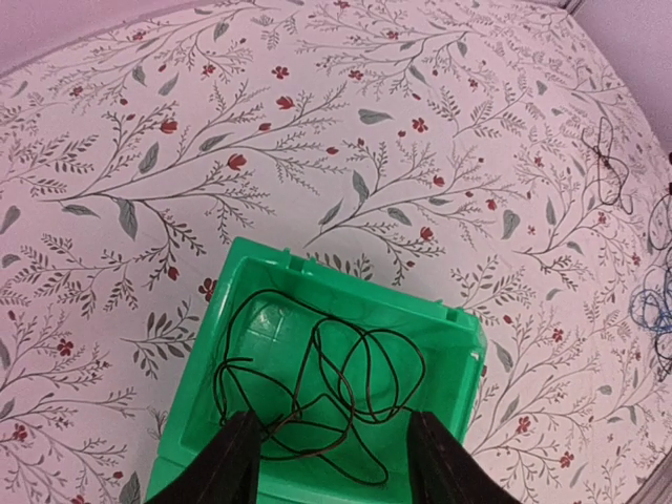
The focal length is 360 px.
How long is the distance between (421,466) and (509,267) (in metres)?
0.254

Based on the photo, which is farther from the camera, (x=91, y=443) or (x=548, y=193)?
(x=548, y=193)

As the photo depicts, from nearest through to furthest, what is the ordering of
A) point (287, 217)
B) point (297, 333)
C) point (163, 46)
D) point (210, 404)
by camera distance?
point (210, 404)
point (297, 333)
point (287, 217)
point (163, 46)

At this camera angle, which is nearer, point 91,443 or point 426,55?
point 91,443

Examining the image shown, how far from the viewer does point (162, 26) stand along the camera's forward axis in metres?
0.314

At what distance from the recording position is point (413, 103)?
327 mm

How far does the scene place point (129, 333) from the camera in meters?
0.226

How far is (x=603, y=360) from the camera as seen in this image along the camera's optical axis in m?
0.279

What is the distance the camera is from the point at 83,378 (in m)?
0.209

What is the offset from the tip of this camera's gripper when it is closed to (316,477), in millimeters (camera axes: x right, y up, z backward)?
(-9, -77, -78)

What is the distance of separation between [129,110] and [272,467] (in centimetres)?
31.0

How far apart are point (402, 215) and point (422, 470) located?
22.8 centimetres

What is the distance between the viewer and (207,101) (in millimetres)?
291

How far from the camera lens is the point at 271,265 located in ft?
0.587

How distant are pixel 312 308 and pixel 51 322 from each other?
206mm

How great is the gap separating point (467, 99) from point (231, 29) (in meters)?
0.264

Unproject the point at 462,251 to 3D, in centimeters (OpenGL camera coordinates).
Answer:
(10.9, -0.4, -28.7)

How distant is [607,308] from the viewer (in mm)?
298

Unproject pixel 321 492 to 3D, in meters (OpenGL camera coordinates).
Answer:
(-0.005, -0.120, -0.146)

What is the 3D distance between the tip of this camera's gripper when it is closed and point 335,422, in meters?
0.151

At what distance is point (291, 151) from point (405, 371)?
0.195m

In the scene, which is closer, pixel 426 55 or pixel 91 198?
pixel 91 198

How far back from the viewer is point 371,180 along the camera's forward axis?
292mm

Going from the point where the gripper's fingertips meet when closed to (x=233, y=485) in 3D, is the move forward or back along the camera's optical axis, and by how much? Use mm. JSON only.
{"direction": "back", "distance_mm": 26}

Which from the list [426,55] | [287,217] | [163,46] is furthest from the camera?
[426,55]

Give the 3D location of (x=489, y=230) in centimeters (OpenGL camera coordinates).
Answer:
(14.0, 1.5, -29.8)

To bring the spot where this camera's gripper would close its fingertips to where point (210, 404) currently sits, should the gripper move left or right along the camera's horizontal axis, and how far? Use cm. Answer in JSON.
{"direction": "left", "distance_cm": 7.2}
